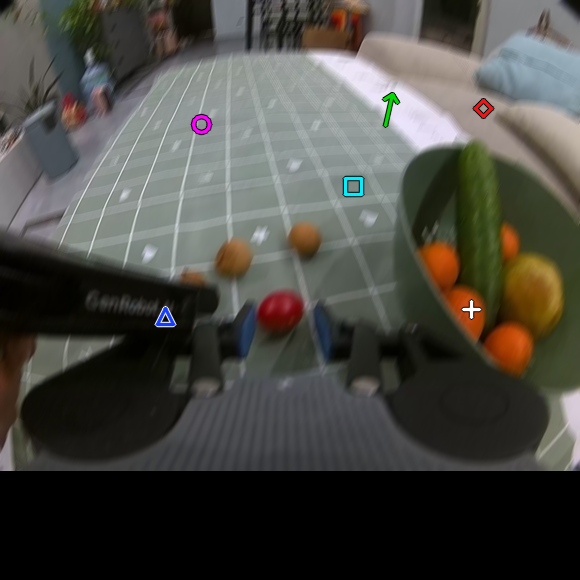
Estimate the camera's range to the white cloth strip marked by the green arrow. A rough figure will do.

roughly 0.47 m

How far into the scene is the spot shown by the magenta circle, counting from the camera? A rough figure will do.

roughly 0.37 m

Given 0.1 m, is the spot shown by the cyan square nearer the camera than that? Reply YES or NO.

NO

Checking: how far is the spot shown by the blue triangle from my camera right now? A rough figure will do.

roughly 0.08 m

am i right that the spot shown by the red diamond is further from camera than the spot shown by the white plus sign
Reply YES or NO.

YES

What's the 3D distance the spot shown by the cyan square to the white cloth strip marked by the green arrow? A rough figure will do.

roughly 0.35 m

